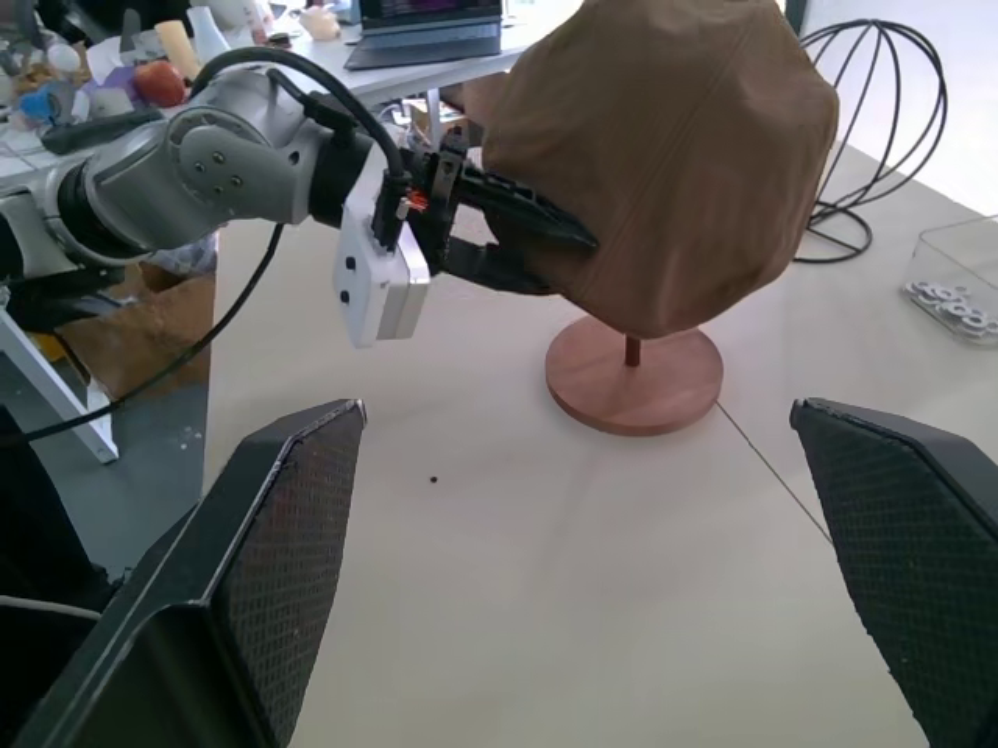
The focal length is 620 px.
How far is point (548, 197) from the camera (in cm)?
33.0
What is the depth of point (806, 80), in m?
0.323
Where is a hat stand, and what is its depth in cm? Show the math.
Location: (621, 385)
Opposite edges: (546, 369), (720, 389)
Apparent size = sqrt((720 - 546)**2 + (389 - 369)**2) = 175 px
Actual size ~ 13.5 cm
Depth = focal length * actual size / apparent size = 620 * 13.5 / 175 = 47.8 cm
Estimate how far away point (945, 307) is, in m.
0.514
